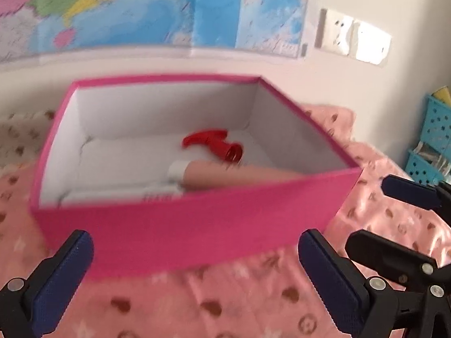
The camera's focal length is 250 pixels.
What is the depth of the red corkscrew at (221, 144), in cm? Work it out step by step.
Real span ≈ 8.6 cm
Edges: (190, 134), (243, 151)
Span in the image = √((243 − 190)² + (151 − 134)²) = 56 px
Depth = focal length × real span ÷ span in the image = 250 × 8.6 ÷ 56 = 38.4 cm
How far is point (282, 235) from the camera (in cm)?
23.4
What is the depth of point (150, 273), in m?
0.212
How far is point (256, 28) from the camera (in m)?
0.364
